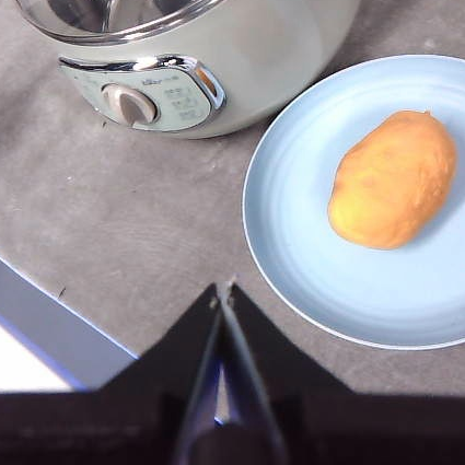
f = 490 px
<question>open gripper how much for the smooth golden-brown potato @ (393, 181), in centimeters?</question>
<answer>Roughly 6.0 centimeters</answer>
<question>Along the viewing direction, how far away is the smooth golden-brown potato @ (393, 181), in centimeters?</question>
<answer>Roughly 28.0 centimeters</answer>
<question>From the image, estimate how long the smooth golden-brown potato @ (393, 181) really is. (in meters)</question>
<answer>Roughly 0.088 meters</answer>
